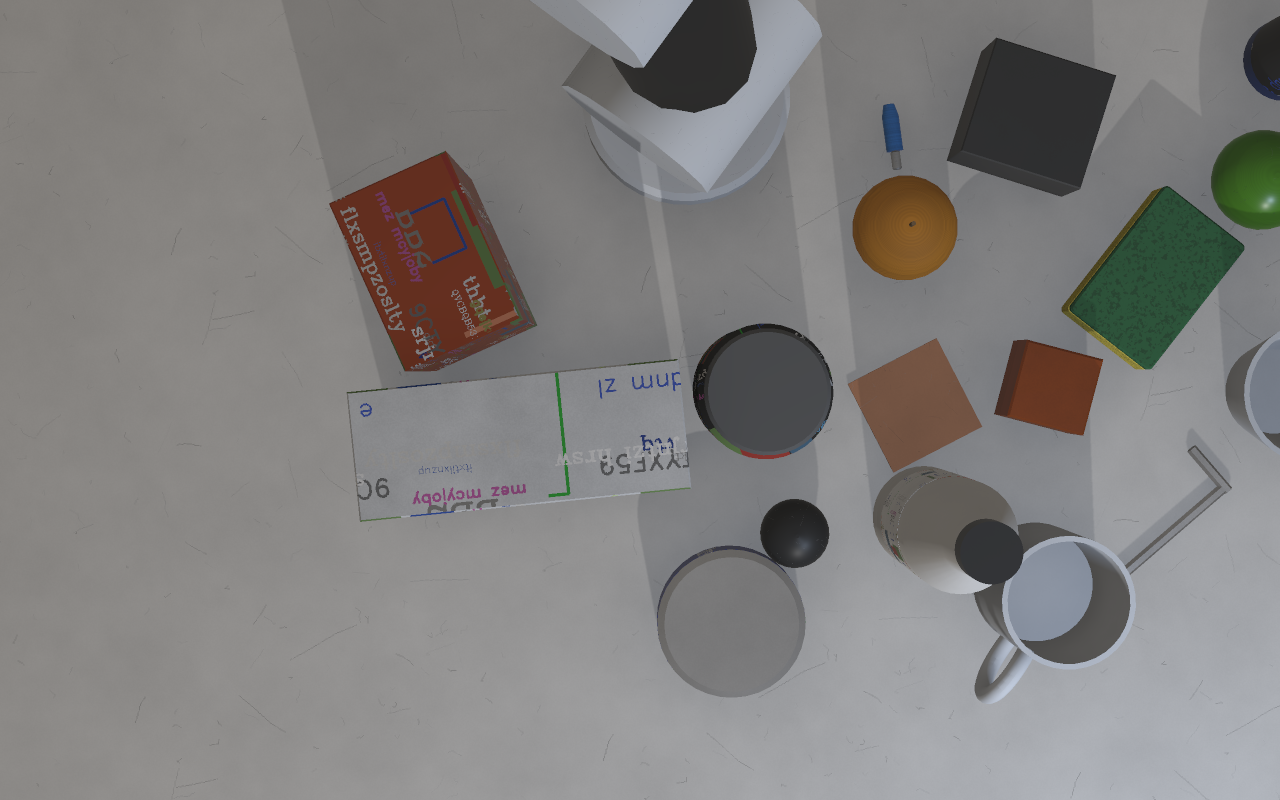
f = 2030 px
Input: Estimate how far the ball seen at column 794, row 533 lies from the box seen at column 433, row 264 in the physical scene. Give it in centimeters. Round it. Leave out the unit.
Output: 27
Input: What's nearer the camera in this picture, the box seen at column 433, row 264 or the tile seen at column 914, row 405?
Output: box
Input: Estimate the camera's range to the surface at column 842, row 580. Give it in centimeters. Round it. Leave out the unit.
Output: 119
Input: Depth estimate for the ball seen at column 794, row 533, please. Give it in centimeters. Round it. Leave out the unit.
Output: 115
